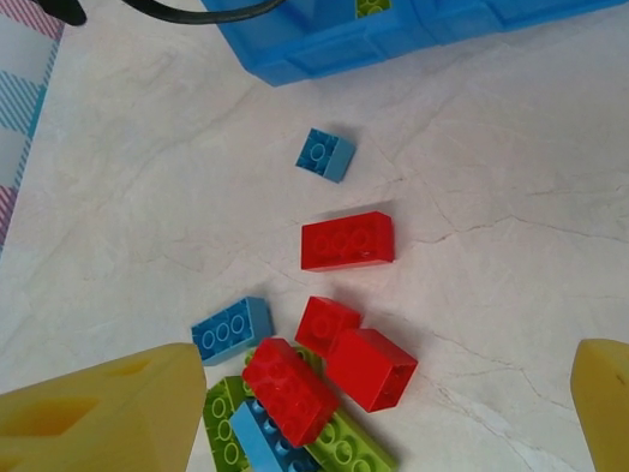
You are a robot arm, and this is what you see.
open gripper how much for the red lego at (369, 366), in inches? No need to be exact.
2 in
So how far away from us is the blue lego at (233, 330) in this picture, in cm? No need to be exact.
34 cm
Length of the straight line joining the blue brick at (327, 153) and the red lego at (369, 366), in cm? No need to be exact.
15 cm
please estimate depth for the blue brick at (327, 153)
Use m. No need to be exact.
0.35 m
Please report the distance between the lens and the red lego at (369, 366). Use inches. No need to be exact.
11 in
